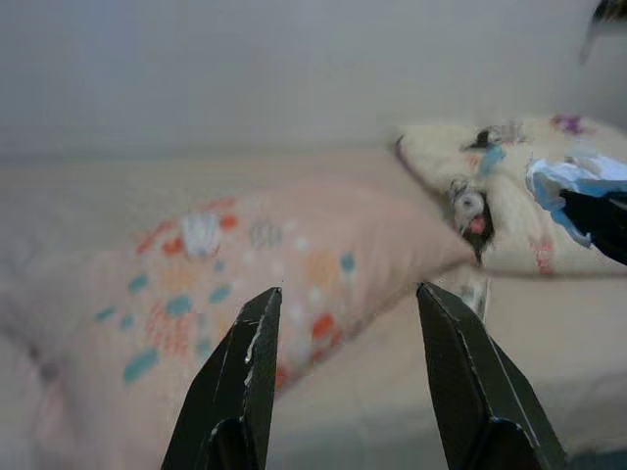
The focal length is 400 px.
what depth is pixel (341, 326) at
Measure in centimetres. 51.8 centimetres
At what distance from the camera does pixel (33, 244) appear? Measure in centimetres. 79.3 centimetres
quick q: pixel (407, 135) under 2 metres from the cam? Yes
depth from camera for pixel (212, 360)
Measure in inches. 3.2 inches
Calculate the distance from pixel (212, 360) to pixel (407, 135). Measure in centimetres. 107.0 centimetres
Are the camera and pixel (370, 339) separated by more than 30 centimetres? Yes
